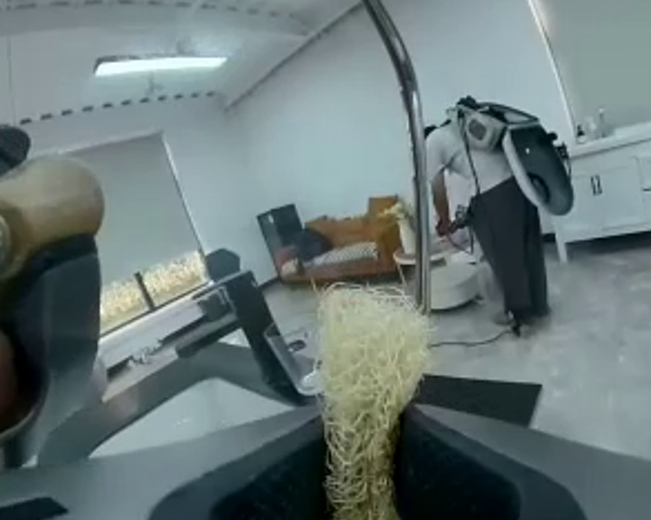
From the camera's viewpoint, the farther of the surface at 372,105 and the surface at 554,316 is the surface at 372,105.
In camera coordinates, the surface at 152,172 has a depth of 4.2 m.
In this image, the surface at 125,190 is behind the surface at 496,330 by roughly 2.3 m.
